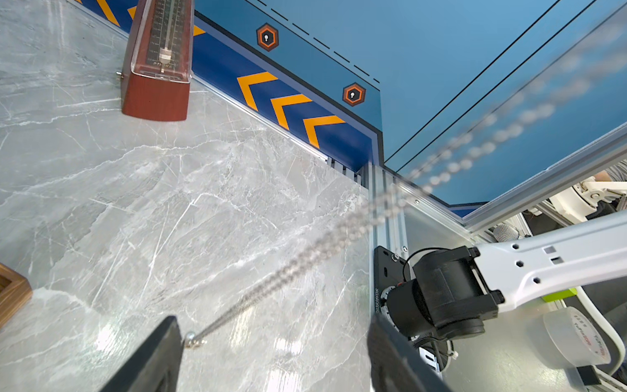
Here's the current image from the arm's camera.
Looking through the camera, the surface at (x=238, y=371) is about 293 mm away.
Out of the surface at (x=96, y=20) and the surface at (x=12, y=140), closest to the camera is the surface at (x=12, y=140).
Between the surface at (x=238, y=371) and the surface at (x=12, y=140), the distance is 346 mm.
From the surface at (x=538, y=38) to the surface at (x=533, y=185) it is 290 mm.
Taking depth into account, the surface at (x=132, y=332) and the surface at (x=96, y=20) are 497 mm apart.
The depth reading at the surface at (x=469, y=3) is 430 mm.
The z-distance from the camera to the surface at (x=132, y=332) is 255 mm.
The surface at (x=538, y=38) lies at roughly 456 mm from the camera.
